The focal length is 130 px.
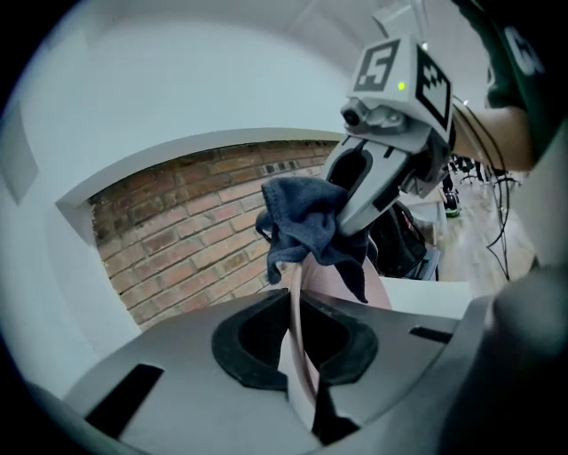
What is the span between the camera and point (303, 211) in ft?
0.355

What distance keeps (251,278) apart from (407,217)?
1.067 m

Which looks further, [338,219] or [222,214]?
[222,214]

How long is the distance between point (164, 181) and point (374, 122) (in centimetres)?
57.3

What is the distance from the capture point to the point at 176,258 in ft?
1.187

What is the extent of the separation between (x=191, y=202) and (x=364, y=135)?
0.508 metres

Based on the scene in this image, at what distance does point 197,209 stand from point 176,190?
0.103 m

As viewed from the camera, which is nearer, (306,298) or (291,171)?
(306,298)

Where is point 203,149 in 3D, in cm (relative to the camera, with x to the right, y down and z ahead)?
(-29.0, -26.6, 39.1)

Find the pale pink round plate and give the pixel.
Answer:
[341,288]

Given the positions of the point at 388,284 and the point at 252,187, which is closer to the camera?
the point at 388,284

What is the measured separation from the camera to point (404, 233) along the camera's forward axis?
0.777 meters

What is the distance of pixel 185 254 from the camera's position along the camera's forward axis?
37.9cm

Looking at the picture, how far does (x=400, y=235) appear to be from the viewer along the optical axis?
2.426 feet

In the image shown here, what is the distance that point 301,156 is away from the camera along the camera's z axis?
0.712 meters

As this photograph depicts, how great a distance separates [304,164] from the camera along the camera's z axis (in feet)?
2.365

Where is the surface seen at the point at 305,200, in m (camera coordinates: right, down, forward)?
(0.016, -0.021, 0.110)

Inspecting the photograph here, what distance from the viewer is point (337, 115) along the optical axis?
74.9cm
